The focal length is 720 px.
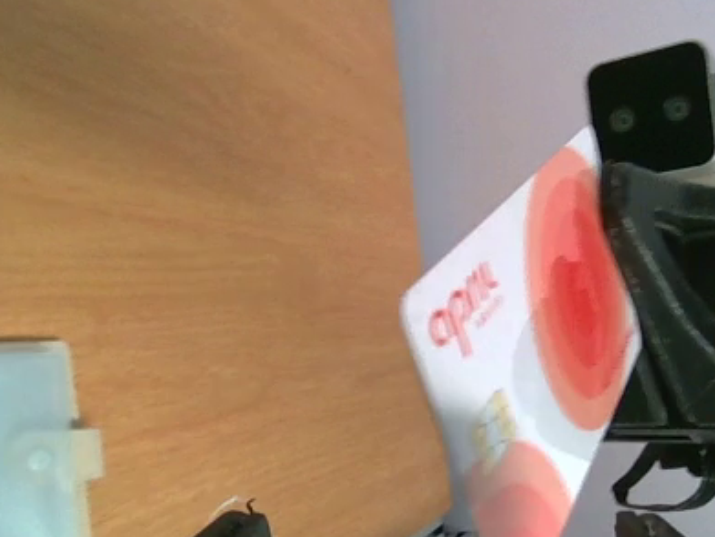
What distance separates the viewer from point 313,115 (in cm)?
59.0

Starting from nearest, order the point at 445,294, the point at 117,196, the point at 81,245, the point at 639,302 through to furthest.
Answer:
the point at 445,294 → the point at 639,302 → the point at 81,245 → the point at 117,196

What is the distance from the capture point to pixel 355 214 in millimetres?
627

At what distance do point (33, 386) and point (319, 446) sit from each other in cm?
24.1

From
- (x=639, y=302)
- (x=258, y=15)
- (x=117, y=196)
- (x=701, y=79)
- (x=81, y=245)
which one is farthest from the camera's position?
(x=258, y=15)

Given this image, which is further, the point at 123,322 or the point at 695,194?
the point at 123,322

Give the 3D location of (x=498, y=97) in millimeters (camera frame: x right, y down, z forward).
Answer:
(156, -188, 784)

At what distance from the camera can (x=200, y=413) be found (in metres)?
0.402

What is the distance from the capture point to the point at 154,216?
39.8 cm

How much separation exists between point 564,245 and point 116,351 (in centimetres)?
27.8

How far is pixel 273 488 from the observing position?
45.2cm

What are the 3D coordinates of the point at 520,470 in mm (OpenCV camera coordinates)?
(24, 30, 103)

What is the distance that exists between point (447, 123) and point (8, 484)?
622mm

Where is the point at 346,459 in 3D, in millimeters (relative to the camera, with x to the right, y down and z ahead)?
(-7, 145, 540)

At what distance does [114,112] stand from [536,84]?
0.511 m

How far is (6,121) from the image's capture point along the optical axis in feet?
1.067

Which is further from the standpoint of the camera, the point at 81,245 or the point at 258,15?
the point at 258,15

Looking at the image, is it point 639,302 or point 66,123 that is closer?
point 639,302

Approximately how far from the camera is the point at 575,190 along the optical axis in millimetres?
137

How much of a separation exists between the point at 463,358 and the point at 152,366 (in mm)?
308

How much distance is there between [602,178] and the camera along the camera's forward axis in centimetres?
14.8

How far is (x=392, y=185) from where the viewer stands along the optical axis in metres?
0.720

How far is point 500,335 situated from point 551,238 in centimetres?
2.9
